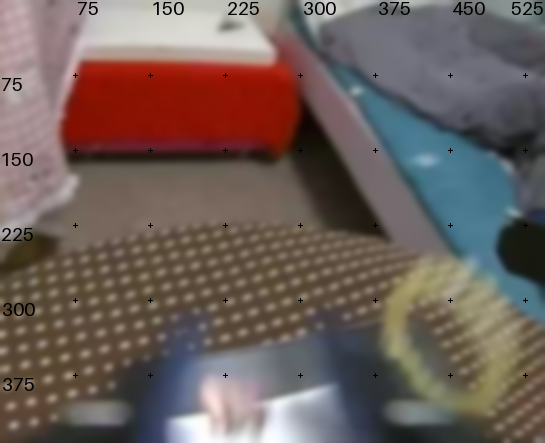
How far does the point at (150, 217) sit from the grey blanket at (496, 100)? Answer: About 37.3 in
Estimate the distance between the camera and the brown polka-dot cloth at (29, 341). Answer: About 10.1 in
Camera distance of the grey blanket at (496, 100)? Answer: About 43.0 in
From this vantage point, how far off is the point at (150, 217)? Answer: About 52.5 in
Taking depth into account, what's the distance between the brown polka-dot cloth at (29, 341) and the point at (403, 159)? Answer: About 36.4 in
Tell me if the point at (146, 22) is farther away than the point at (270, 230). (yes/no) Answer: Yes
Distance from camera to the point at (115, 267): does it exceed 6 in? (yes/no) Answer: Yes
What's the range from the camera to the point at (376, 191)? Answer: About 45.0 in
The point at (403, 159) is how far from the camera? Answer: About 41.5 in
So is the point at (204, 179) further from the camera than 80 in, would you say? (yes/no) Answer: No
